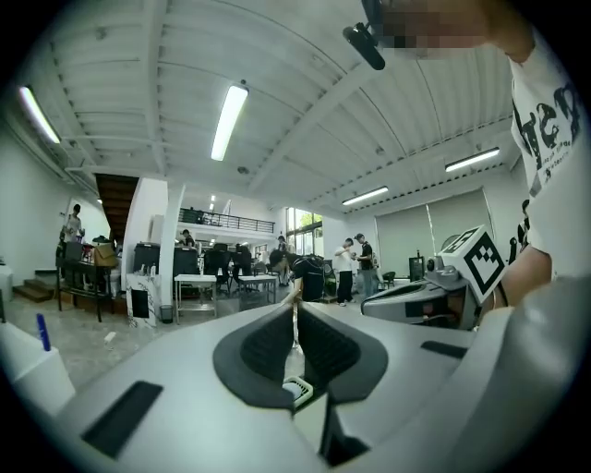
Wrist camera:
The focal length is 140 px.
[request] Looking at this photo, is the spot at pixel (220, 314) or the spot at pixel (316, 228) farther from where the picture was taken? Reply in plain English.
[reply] The spot at pixel (316, 228) sits farther back.
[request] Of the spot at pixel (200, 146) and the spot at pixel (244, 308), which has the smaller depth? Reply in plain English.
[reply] Should be the spot at pixel (200, 146).
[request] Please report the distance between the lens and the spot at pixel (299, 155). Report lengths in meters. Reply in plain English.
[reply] It's 2.43 m away.
